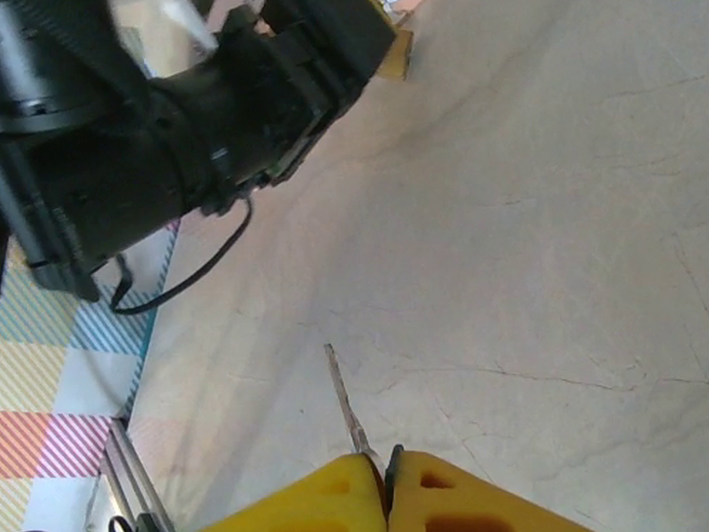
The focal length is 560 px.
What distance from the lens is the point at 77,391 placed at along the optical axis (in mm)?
741

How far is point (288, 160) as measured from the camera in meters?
0.282

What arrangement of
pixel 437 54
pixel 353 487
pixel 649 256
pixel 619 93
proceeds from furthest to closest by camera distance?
1. pixel 437 54
2. pixel 619 93
3. pixel 649 256
4. pixel 353 487

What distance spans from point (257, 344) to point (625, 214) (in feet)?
1.033

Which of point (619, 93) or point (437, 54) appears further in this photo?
point (437, 54)

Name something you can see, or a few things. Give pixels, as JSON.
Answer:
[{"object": "key", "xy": [348, 415]}]

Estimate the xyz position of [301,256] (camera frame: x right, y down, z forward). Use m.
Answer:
(-0.040, -0.007, 0.428)

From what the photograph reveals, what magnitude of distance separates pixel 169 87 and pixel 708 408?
0.771 ft

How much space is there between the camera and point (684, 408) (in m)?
0.184

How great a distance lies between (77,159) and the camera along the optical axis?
204 mm

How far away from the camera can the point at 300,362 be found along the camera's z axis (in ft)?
1.298

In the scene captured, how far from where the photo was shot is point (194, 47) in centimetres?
27.6

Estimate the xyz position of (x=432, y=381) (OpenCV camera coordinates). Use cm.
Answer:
(4.0, 5.9, 28.5)

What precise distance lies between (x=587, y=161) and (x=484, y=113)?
0.076 metres

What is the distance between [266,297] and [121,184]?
0.254 metres

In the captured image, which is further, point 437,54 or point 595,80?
point 437,54

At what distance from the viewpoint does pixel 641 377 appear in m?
0.198

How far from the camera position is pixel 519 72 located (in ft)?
0.922
